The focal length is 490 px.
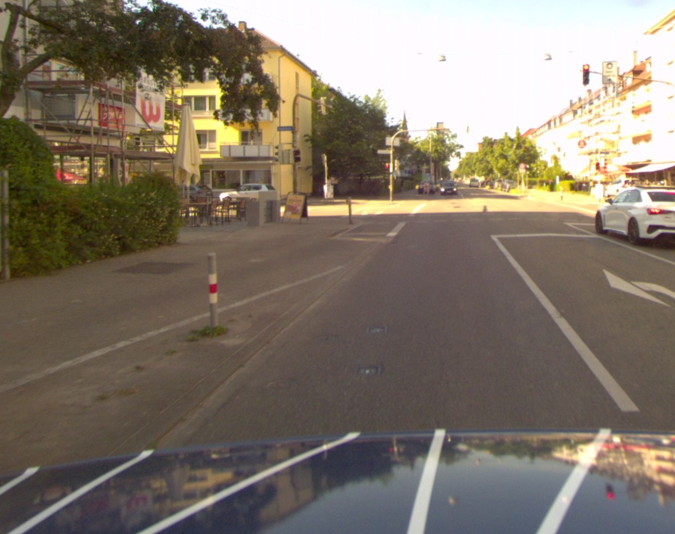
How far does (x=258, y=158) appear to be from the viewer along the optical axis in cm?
4024

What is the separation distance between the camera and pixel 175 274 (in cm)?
913

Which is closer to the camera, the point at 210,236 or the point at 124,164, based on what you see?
the point at 210,236

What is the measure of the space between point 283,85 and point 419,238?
29.5m

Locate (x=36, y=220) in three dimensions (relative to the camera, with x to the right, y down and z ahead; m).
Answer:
(-4.42, -0.81, 8.57)

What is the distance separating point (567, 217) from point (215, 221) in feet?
44.7

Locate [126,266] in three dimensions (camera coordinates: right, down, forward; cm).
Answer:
(-373, -12, 1019)

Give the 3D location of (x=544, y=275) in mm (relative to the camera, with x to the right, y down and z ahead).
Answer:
(3417, 175, 7639)

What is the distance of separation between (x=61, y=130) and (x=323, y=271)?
1372 centimetres

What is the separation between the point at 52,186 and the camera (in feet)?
29.2

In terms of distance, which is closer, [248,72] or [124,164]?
[248,72]

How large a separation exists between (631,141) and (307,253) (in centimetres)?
4819

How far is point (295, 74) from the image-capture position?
4213cm

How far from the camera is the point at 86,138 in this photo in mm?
19875

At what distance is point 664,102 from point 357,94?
86.5ft

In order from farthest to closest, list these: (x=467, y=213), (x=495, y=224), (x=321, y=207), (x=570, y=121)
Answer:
1. (x=570, y=121)
2. (x=321, y=207)
3. (x=467, y=213)
4. (x=495, y=224)

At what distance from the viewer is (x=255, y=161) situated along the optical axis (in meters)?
39.1

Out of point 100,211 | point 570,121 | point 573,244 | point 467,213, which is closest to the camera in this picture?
point 100,211

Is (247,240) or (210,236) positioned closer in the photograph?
(247,240)

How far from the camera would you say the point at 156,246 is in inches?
450

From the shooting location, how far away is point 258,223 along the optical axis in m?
16.9

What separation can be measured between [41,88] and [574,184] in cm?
4278

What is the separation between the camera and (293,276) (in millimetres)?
9011
